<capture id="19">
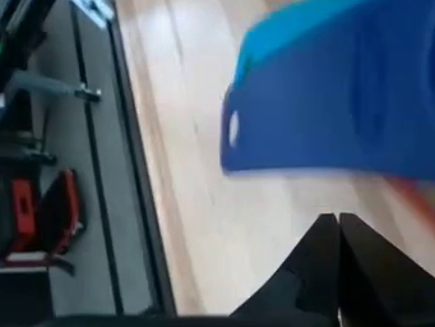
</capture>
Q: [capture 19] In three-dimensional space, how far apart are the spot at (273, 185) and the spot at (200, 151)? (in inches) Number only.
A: 2.4
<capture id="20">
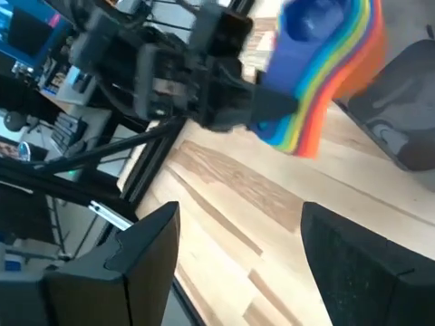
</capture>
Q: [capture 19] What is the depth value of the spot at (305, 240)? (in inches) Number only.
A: 3.3
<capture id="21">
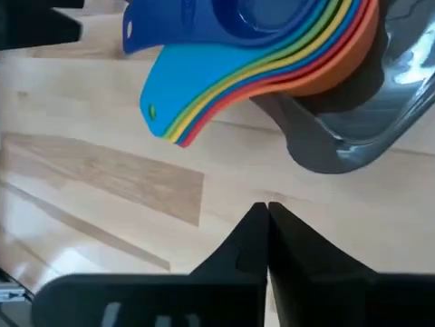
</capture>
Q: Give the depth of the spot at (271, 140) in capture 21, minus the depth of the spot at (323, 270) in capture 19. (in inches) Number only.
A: 5.4
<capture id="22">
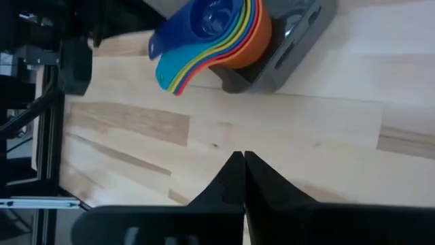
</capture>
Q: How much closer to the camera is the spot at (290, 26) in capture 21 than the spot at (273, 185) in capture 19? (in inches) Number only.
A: 2.8
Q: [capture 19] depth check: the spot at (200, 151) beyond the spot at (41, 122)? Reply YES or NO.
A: NO
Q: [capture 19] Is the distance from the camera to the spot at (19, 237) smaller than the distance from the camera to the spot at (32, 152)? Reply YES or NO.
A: YES
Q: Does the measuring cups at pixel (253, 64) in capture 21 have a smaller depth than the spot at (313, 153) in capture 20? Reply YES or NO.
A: YES
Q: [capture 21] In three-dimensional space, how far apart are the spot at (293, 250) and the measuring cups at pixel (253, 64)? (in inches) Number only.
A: 3.7
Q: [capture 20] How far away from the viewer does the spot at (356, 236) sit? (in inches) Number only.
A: 3.0
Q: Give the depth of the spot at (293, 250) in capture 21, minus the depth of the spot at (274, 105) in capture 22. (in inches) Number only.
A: -7.5
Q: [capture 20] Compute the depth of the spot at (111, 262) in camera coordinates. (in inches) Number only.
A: 2.5
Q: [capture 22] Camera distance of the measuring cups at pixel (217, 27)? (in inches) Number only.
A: 8.4
